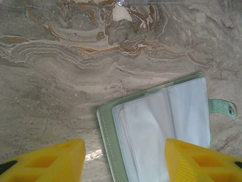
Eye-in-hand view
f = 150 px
viewer distance to pixel (96, 104)	133 mm
which farther the card holder at (151, 121) or pixel (44, 99)	The card holder at (151, 121)
pixel (107, 136) observed depth	137 mm
distance camera to pixel (70, 71)	121 mm
pixel (205, 111) / the card holder at (151, 121) distance	90 mm
true distance pixel (107, 136) to pixel (101, 123)	14 mm
additional distance pixel (144, 125) beyond pixel (101, 123)	25 mm
